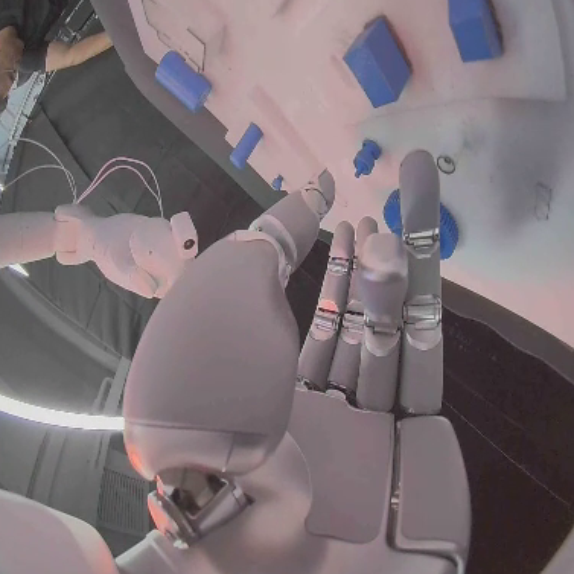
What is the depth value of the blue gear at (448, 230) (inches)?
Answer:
4.0 in
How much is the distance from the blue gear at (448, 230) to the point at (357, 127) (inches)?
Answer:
3.0 in
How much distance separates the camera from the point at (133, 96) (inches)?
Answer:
30.8 in
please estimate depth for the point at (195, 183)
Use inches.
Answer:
40.7 in
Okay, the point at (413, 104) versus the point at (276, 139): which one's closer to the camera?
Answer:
The point at (413, 104)
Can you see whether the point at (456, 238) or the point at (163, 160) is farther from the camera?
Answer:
The point at (163, 160)
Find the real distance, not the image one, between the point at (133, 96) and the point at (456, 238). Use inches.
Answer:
57.2 in
